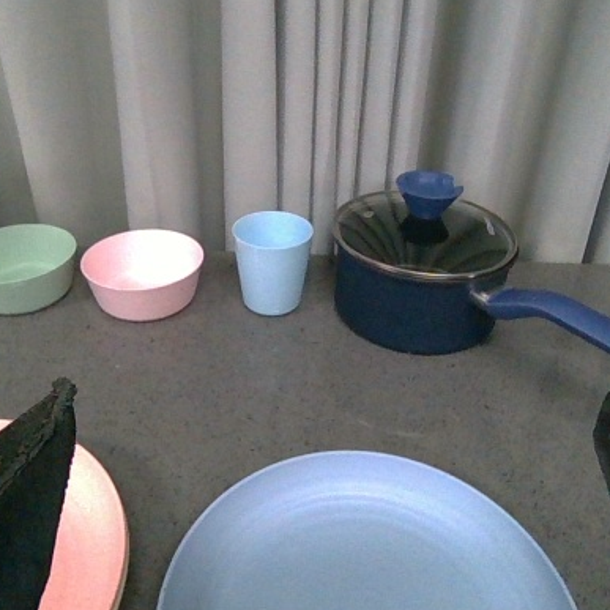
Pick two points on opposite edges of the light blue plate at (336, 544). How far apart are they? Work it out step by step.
True size ≈ 20.8 cm
Edge pixels: (180, 545), (538, 545)
Size in pixels = 538 − 180 = 358 px
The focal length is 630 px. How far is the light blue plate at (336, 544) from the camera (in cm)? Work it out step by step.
Distance from the camera = focal length × true size / size in pixels = 630 × 20.8 / 358 = 36.6 cm
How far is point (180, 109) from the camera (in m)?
0.646
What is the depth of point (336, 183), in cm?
67.9
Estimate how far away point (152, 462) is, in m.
0.447
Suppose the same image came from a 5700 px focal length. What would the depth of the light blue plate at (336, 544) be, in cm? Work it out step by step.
Distance from the camera = focal length × true size / size in pixels = 5700 × 20.8 / 358 = 331.2 cm
